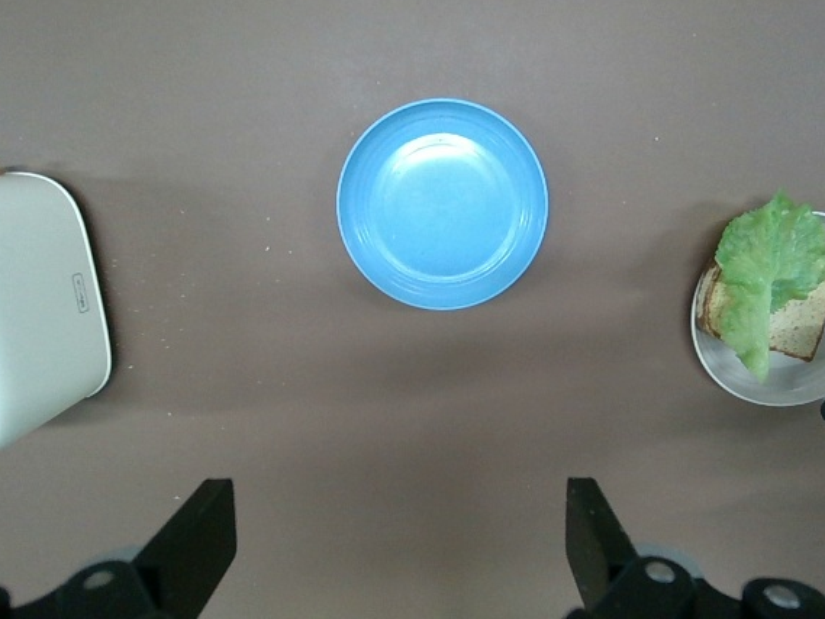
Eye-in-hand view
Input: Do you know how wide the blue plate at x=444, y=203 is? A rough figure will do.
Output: The blue plate at x=444, y=203: about 20 centimetres.
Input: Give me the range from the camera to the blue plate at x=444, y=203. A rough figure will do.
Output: The camera is 54 centimetres from the blue plate at x=444, y=203.
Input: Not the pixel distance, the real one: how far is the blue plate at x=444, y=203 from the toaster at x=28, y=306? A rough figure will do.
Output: roughly 37 centimetres
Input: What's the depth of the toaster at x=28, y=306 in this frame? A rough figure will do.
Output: It's roughly 46 centimetres from the lens.
